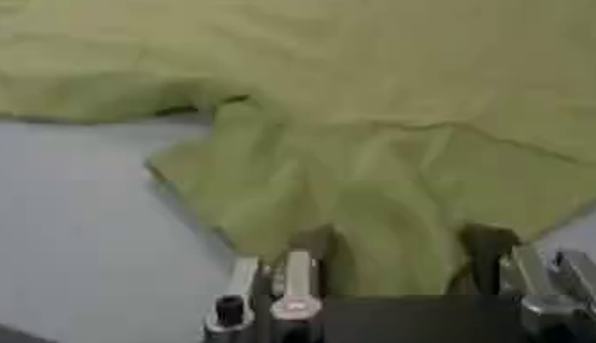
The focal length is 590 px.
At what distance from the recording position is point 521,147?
0.912ft

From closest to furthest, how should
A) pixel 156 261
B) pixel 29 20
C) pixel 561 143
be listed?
pixel 156 261 < pixel 561 143 < pixel 29 20

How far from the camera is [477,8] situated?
1.410 feet

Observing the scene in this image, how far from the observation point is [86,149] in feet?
1.027

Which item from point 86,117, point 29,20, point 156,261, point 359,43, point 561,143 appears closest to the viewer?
point 156,261

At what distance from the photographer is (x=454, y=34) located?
395 mm

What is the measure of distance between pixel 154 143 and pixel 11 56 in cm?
16.3

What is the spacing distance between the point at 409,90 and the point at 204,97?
4.47 inches

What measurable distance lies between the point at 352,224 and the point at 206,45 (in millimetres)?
211

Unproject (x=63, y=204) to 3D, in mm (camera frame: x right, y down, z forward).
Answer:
(-100, 13, 276)

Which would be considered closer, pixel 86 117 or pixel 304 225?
pixel 304 225

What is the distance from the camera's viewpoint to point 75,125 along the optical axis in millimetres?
333

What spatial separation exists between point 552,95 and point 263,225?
0.185m

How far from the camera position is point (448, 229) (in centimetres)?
23.0

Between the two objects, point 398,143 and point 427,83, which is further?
point 427,83

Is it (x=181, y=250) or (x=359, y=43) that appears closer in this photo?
(x=181, y=250)

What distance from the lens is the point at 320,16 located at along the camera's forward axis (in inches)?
17.13

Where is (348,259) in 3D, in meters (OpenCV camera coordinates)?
(0.020, 0.033, 0.226)

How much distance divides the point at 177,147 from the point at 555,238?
178mm

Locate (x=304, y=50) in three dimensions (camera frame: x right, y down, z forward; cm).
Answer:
(0.5, -7.9, 38.7)

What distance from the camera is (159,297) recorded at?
0.737 feet

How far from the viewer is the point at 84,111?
34.1cm

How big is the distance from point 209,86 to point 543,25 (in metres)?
0.237
